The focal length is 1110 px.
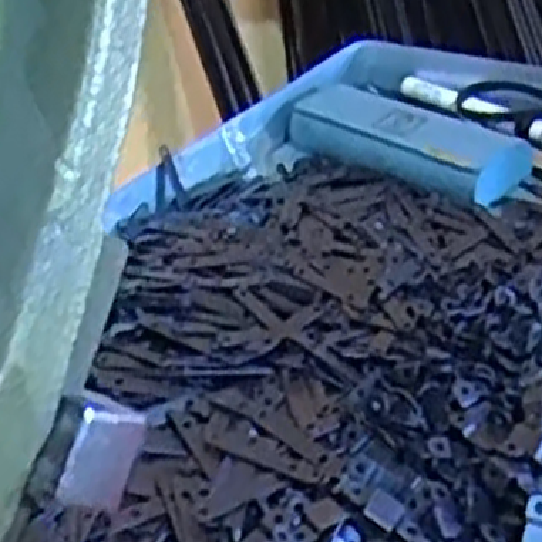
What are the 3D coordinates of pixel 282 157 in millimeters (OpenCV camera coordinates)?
(8, -76, 733)

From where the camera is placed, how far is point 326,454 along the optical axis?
18.27 inches

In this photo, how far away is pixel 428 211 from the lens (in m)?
0.64

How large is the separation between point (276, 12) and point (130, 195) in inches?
49.73

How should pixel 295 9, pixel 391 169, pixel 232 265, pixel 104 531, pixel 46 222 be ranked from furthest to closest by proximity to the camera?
pixel 295 9 > pixel 391 169 > pixel 232 265 > pixel 104 531 > pixel 46 222

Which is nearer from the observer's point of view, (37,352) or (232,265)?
(37,352)

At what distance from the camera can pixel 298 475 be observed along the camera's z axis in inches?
17.99

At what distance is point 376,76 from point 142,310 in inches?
13.51

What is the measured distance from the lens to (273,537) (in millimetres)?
428

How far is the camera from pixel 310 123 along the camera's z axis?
2.378 feet

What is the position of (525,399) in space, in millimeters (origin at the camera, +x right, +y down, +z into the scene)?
(107, 53, 473)

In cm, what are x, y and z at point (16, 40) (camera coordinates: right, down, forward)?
(-5.2, -4.7, 22.2)

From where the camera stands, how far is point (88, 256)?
0.22 metres

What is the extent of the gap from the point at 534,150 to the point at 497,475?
303mm

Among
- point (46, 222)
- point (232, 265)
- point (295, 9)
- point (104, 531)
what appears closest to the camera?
point (46, 222)

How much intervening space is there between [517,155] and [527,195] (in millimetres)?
34

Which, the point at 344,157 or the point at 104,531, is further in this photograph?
the point at 344,157

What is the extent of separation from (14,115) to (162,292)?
346 millimetres

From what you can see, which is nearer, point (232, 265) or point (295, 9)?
point (232, 265)

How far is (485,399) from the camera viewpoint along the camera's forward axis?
0.48 meters

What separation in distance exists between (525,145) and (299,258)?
0.19m

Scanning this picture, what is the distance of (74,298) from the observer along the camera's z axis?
221mm

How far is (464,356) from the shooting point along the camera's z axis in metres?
0.50
